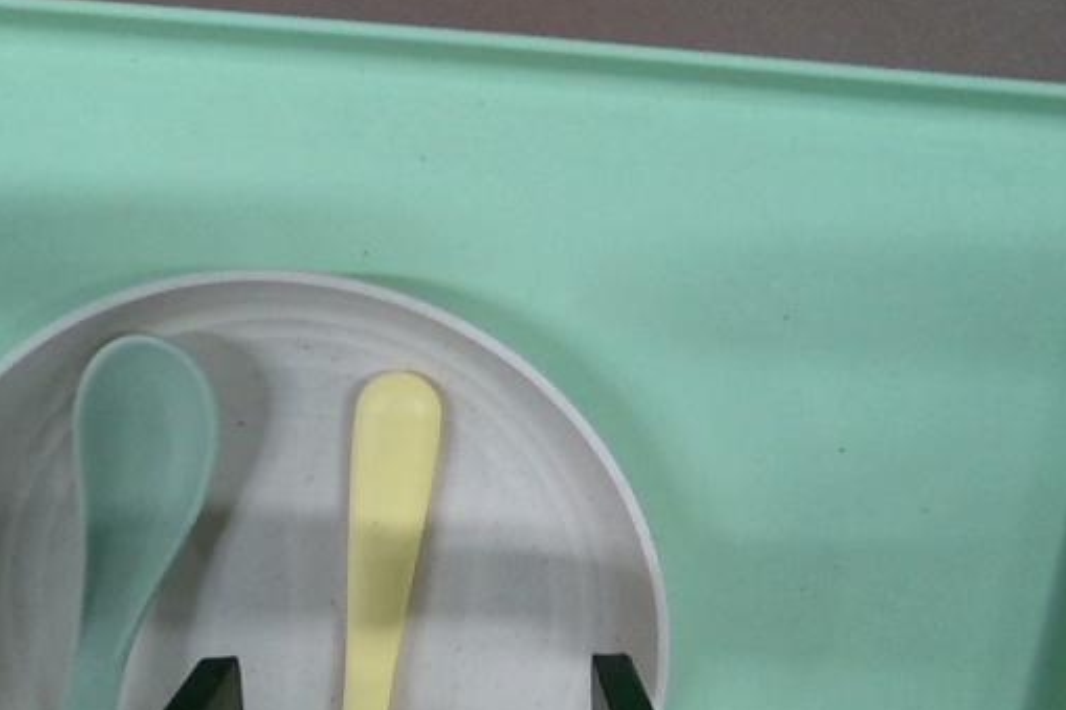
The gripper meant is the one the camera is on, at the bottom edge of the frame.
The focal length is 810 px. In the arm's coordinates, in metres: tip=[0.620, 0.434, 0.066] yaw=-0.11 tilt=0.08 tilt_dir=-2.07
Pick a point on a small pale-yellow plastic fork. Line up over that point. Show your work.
Small pale-yellow plastic fork: at (380, 618)
Going straight down, the gripper lands at: (435, 567)
Gap right in the picture ≈ -0.015 m
Gap up in the picture ≈ -0.012 m
Picture right, in the arm's axes = (cos(yaw), sin(yaw)) = (cos(-0.11), sin(-0.11)) = (0.994, -0.110)
Picture up, in the arm's axes = (-sin(yaw), cos(yaw)) = (0.110, 0.994)
Move = gap right × picture right + gap up × picture up = -0.015 × (0.994, -0.110) + (-0.012) × (0.110, 0.994) = (-0.016, -0.010) m
Goal = tip + move = (0.620, 0.434) + (-0.016, -0.010) = (0.604, 0.424) m
Length of the move = √((-0.016)² + (-0.010)²) = 0.019 m
Lined up before moving (within 0.02 m)? 0.019 < 0.02, so yes
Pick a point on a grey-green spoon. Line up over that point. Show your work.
Grey-green spoon: at (128, 493)
Going straight down, the gripper lands at: (435, 567)
Gap right in the picture ≈ -0.076 m
Gap up in the picture ≈ 0.026 m
Picture right, in the arm's axes = (cos(yaw), sin(yaw)) = (cos(-0.11), sin(-0.11)) = (0.994, -0.110)
Picture up, in the arm's axes = (-sin(yaw), cos(yaw)) = (0.110, 0.994)
Move = gap right × picture right + gap up × picture up = -0.076 × (0.994, -0.110) + 0.026 × (0.110, 0.994) = (-0.073, 0.034) m
Goal = tip + move = (0.620, 0.434) + (-0.073, 0.034) = (0.547, 0.468) m
Length of the move = √((-0.073)² + 0.034²) = 0.081 m
Lined up before moving (within 0.02 m)? 0.081 ≥ 0.02, so no
